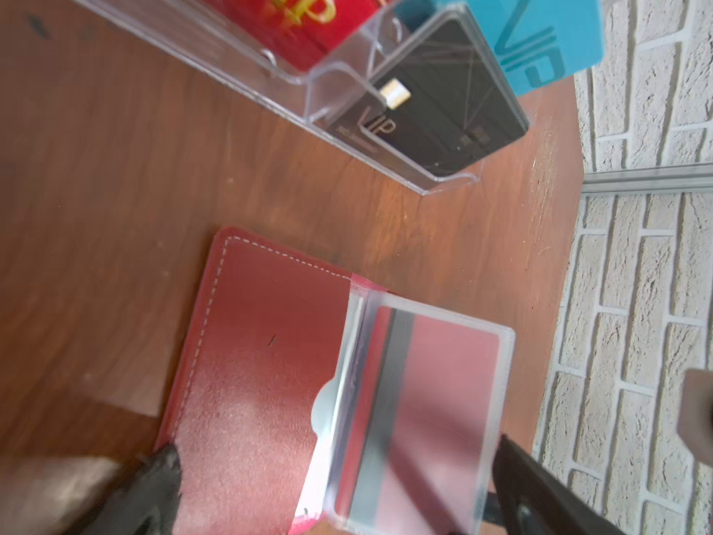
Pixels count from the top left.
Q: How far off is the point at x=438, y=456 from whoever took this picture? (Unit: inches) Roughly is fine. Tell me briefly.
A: Roughly 5 inches from the viewpoint.
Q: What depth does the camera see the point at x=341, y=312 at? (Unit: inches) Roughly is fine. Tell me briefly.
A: About 5 inches from the camera.
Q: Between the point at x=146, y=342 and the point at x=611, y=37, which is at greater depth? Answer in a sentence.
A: The point at x=611, y=37 is more distant.
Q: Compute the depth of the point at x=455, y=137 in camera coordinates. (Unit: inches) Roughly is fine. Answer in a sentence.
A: It's 6 inches away.
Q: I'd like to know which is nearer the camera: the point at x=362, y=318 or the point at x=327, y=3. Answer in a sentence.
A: I'd say the point at x=327, y=3.
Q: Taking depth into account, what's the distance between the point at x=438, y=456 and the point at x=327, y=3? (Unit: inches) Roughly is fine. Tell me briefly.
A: Roughly 6 inches in a straight line.
